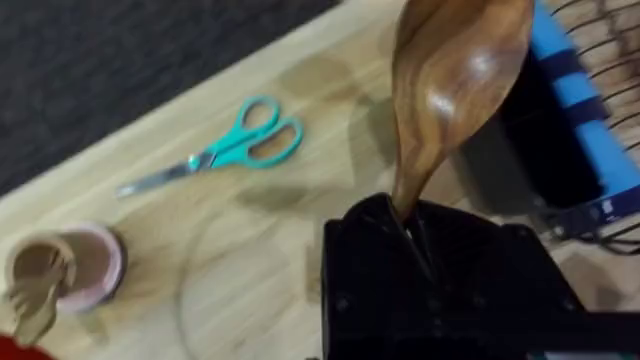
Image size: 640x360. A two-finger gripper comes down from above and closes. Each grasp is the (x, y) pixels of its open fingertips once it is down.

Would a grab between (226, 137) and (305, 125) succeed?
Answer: No

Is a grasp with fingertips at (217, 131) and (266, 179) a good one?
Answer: Yes

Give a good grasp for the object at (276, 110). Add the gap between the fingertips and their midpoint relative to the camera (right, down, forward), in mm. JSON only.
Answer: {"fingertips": [[220, 124], [277, 176]], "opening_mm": 88, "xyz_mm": [-76, -37, 400]}

